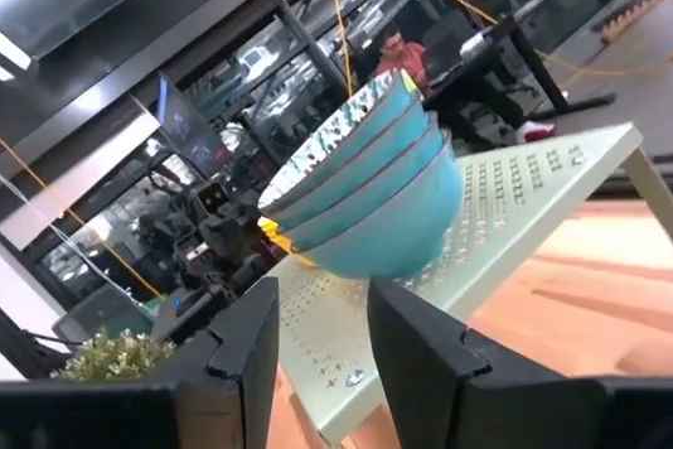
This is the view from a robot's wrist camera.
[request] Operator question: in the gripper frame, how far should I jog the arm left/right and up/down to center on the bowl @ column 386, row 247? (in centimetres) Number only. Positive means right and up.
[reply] 4.1, -3.3
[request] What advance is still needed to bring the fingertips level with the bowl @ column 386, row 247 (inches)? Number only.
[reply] 4.0
